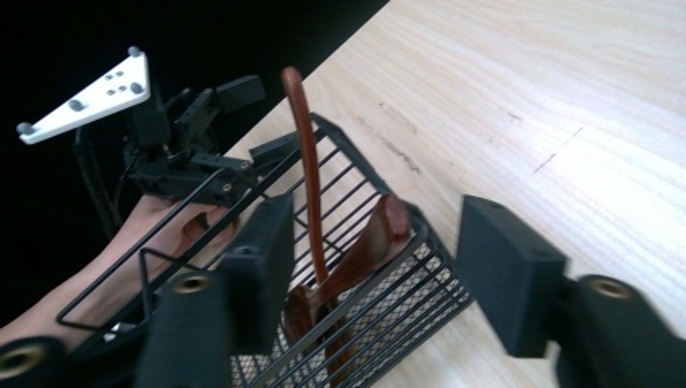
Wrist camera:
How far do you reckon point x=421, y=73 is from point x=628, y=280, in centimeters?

23 centimetres.

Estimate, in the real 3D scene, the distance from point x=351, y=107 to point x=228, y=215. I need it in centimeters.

19 centimetres.

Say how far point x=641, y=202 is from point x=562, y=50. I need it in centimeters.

14 centimetres.

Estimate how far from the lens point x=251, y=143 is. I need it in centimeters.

41 centimetres.

